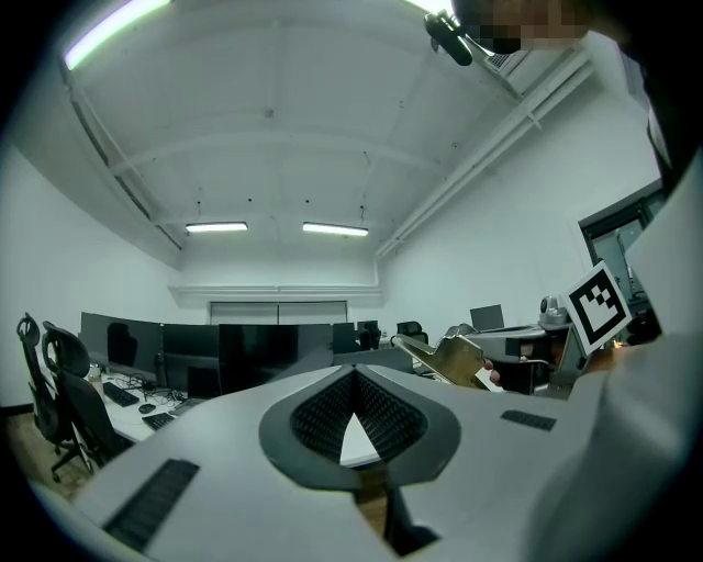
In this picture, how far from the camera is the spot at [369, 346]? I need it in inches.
About 135 in
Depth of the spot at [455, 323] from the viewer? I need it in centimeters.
About 233 cm
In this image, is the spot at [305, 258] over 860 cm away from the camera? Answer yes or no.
No
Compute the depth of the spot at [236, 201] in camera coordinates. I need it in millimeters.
About 2630 mm
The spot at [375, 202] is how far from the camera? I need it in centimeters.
About 306 cm
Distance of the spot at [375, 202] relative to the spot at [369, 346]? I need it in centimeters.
About 299 cm
